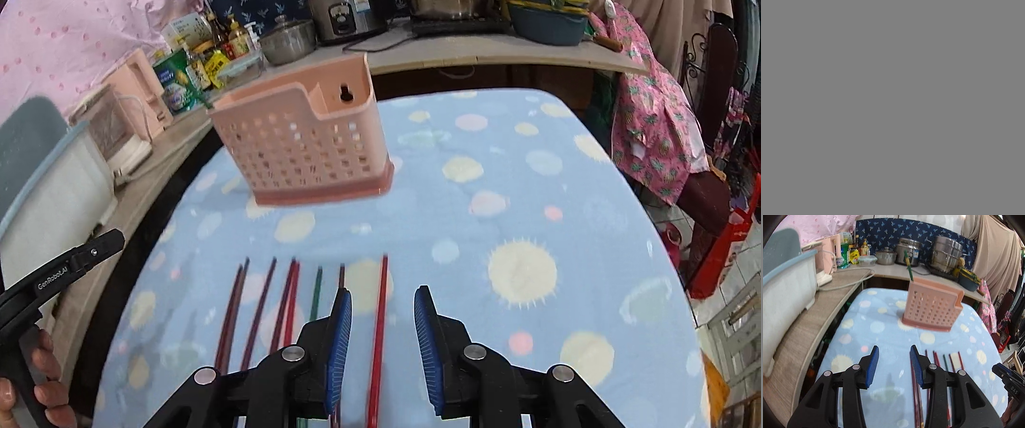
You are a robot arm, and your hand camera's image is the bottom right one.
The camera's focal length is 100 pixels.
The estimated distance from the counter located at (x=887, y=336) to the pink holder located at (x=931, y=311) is 14.8 cm.
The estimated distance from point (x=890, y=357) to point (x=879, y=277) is 60.0 cm.
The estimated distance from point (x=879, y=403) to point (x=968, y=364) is 27.8 cm.
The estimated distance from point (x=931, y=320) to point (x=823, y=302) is 35.8 cm.
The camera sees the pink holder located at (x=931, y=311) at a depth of 27.9 cm.
